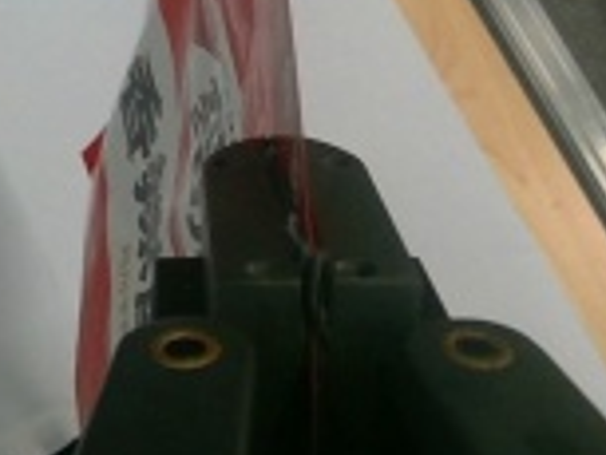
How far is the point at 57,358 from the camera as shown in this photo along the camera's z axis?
0.366 meters

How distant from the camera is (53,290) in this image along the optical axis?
1.219ft

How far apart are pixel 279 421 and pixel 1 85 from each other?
1.114ft

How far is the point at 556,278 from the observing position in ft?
1.567

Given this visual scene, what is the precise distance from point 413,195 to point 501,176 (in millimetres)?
63

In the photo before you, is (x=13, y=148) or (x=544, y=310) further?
(x=544, y=310)

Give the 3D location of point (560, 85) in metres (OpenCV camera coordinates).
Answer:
(0.409, -0.232, 1.427)

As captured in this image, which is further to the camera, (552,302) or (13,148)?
(552,302)

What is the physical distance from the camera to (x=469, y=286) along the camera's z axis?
454 millimetres

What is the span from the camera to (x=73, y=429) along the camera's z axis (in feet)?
1.190

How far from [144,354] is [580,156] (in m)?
1.408

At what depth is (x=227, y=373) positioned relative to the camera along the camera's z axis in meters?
0.071

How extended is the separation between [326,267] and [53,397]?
30.5 cm

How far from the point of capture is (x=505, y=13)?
1.420 m

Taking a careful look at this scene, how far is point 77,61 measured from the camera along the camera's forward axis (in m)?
0.400

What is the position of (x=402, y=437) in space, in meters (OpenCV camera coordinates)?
(0.008, 0.017, 0.075)

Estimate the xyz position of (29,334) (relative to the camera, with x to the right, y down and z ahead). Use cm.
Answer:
(-11.8, 4.6, 36.4)

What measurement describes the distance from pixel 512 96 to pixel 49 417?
312mm

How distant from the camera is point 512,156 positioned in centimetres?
49.6

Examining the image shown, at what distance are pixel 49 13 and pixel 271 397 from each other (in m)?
0.358
